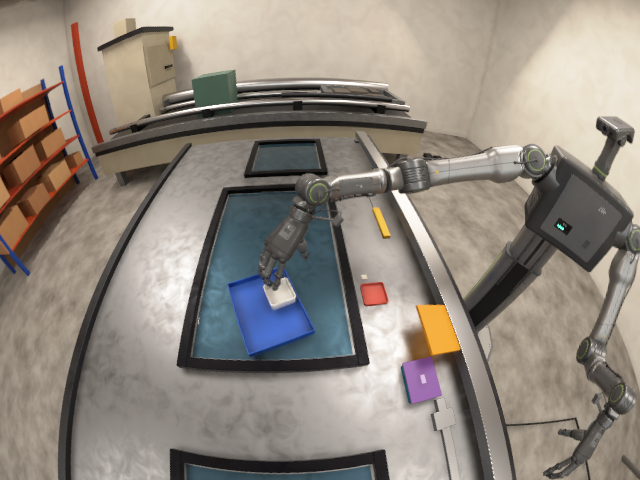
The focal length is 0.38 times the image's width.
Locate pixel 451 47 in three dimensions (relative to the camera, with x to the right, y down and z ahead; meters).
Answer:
(2.661, -3.895, 3.306)

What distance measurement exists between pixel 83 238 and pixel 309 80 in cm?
390.1

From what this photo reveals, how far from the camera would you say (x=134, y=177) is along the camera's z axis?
3028 mm

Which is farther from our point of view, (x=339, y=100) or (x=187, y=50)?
(x=187, y=50)

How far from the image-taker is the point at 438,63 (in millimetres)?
3600

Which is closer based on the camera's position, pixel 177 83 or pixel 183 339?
pixel 183 339

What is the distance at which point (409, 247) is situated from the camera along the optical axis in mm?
1027

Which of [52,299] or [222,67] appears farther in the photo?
[222,67]

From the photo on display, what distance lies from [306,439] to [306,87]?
12.951 feet

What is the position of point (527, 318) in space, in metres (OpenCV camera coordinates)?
(1.956, 0.740, 1.616)

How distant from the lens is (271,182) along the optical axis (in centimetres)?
133.8

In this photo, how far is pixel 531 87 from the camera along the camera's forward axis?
255.6 cm

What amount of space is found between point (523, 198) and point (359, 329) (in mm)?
4266

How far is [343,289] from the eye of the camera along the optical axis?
867mm

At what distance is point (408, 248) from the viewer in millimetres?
1022

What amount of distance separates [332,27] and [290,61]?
1.009m

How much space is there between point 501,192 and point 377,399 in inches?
156.88

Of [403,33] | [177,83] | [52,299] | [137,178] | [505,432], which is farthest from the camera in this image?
[177,83]

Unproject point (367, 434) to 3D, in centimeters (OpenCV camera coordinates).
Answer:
(13.3, 54.3, 51.7)

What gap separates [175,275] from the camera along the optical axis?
0.862 meters

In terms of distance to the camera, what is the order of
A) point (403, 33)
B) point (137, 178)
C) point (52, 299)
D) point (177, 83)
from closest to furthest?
point (52, 299) < point (137, 178) < point (403, 33) < point (177, 83)

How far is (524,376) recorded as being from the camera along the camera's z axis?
4.083 ft

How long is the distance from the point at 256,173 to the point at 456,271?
1.898 metres
